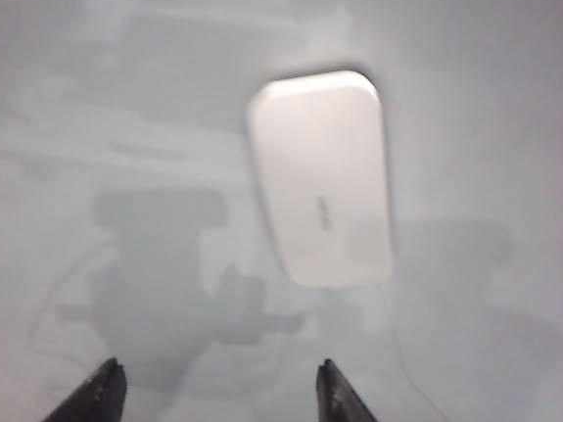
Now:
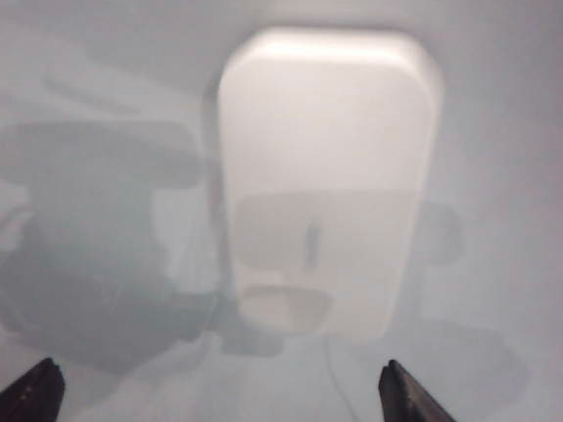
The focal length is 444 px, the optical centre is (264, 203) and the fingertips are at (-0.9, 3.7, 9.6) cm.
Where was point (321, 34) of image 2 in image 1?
[303, 80]
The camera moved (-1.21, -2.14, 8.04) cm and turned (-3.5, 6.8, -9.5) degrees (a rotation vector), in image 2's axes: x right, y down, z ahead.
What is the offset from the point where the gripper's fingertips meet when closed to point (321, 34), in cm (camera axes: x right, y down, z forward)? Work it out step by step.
Match in image 1: (303, 80)
Lens distortion: small
With the camera's turn undone = (303, 80) rotated by (3.5, -6.8, 9.5) degrees = (273, 55)
Disparity in x = 273 - 321 = -48 px
Pixels from centre = 273 - 264 = 9 px
Depth = (focal length · move right - pixels from centre · move ahead) / disparity = (444 · (-1.21) - 9 · 8.04) / (-48) = (-537.24 - 72.36) / (-48) = -609.6 / (-48) = 12.7 cm
Right of the camera = (x - centre x) · depth / focal length = (321 - 264) · 12.7 / 444 = 1.6 cm
Down from the camera = (y - centre y) · depth / focal length = (34 - 203) · 12.7 / 444 = -4.8 cm
From the fingertips = (right, down, depth) - fingertips = (1.6, -4.8, 12.7) - (-0.9, 3.7, 9.6) = (2.5, -8.5, 3.1) cm
Between the fingers? no
